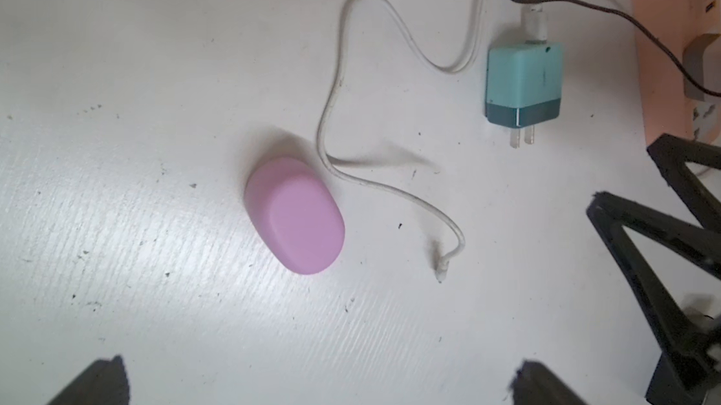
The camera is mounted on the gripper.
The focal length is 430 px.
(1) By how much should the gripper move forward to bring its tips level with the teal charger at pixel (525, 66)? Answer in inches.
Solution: Approximately 7.1 inches
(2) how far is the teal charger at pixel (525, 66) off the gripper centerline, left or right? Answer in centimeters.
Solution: Right: 12.0 centimeters
